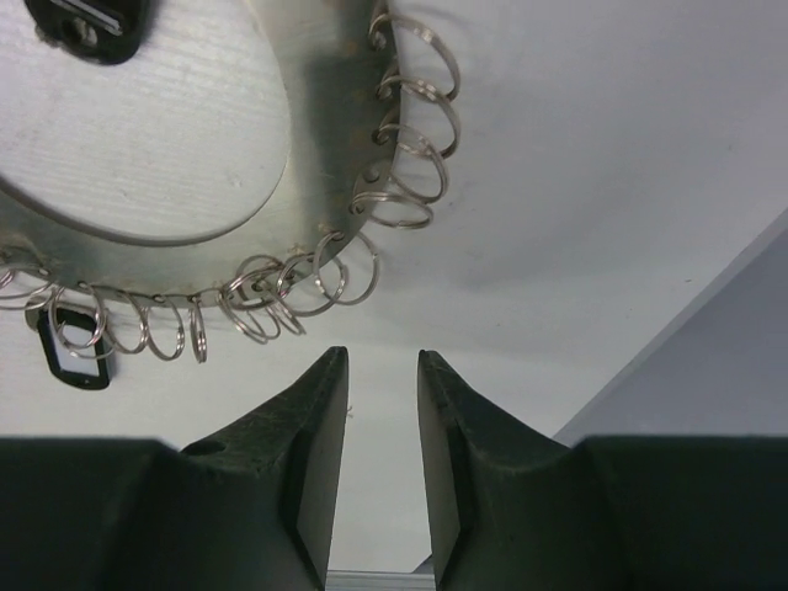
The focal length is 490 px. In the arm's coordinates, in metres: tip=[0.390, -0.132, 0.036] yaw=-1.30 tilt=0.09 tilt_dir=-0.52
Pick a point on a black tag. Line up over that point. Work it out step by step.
Black tag: pixel (102, 31)
Going straight down, the gripper lands at: (377, 289)
Offset right in the picture ~ -0.058 m
Offset up in the picture ~ 0.086 m
Picture right, in the arm's axes = (cos(yaw), sin(yaw)) = (cos(-1.30), sin(-1.30)) = (0.267, -0.964)
Picture up, in the arm's axes = (-sin(yaw), cos(yaw)) = (0.964, 0.267)
Move = offset right * picture right + offset up * picture up = -0.058 * (0.267, -0.964) + 0.086 * (0.964, 0.267) = (0.067, 0.079) m
New position = tip + move = (0.390, -0.132) + (0.067, 0.079) = (0.457, -0.053) m
Length of the move = sqrt(0.067**2 + 0.079**2) = 0.104 m
Already lined up (within 0.02 m)? 0.104 >= 0.02, so no
